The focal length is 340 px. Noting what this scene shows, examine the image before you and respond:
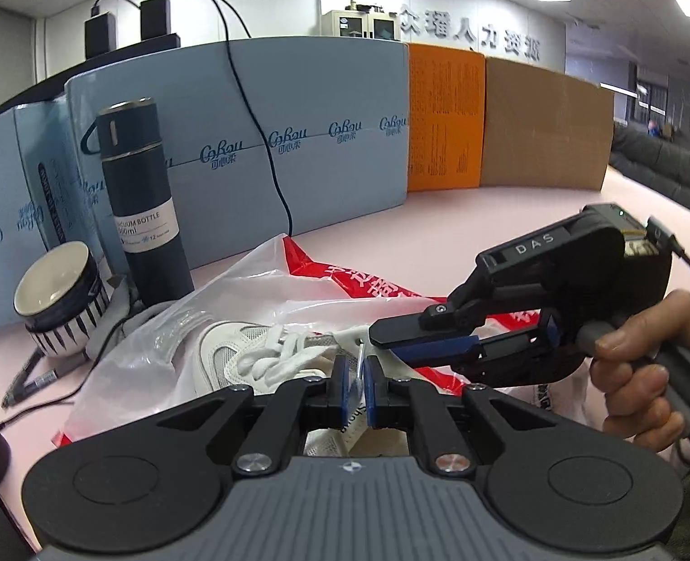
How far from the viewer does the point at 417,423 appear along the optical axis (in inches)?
2.98

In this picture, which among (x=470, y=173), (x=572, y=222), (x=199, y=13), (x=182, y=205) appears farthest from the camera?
(x=199, y=13)

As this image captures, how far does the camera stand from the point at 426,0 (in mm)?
3272

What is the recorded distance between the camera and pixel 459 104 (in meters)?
0.565

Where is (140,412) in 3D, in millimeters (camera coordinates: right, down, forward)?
(-165, 105, 222)

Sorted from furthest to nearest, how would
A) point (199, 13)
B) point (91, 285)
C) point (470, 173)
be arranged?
point (199, 13), point (470, 173), point (91, 285)

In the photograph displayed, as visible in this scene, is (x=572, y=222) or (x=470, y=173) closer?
(x=572, y=222)

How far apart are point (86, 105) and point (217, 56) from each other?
163 millimetres

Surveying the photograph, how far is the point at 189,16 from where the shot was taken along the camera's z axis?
2.652 m

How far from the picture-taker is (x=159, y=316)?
25.1cm

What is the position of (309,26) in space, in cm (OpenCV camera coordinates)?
(-43.7, -300.1, 317.9)

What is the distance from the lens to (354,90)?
42.8 cm

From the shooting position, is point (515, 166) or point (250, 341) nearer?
point (250, 341)

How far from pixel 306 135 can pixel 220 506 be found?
0.443 m

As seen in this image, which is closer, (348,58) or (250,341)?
(250,341)

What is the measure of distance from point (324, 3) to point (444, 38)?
171.5cm

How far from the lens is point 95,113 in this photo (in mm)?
264

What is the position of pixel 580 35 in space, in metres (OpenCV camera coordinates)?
(3.964, -4.196, 3.535)

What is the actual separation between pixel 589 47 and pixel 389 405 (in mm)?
6658

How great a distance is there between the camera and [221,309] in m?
0.308

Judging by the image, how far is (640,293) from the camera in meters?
0.146

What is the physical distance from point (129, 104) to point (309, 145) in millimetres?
252

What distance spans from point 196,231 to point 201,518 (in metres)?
0.407
